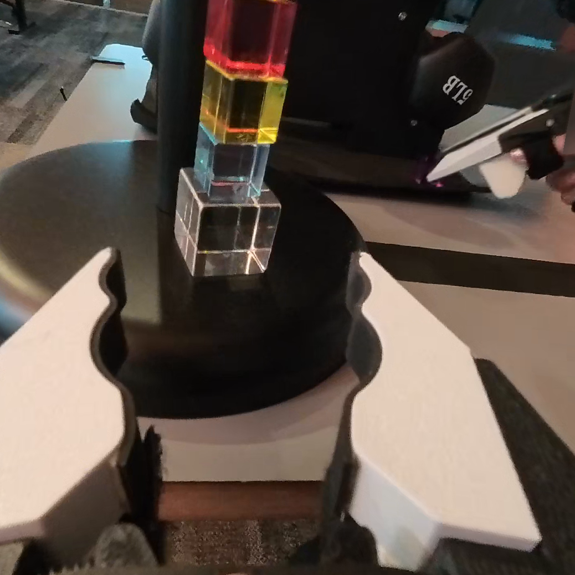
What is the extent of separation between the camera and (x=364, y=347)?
0.105 meters

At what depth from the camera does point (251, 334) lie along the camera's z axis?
7.63 inches

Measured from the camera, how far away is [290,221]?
278 millimetres

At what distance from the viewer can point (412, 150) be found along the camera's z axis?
514 mm

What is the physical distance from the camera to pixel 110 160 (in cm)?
29.2

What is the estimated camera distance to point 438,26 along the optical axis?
281.3 cm

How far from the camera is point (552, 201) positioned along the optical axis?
20.32 inches

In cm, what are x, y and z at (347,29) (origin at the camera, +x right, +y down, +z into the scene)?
(5.2, -23.9, 43.0)

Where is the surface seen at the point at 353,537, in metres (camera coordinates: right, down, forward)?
(0.008, 0.034, 0.060)

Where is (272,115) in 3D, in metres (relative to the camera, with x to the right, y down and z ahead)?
(-0.008, -0.068, 0.180)

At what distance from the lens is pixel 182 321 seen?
18.7 cm

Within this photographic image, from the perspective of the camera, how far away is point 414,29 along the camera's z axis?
44.1 cm
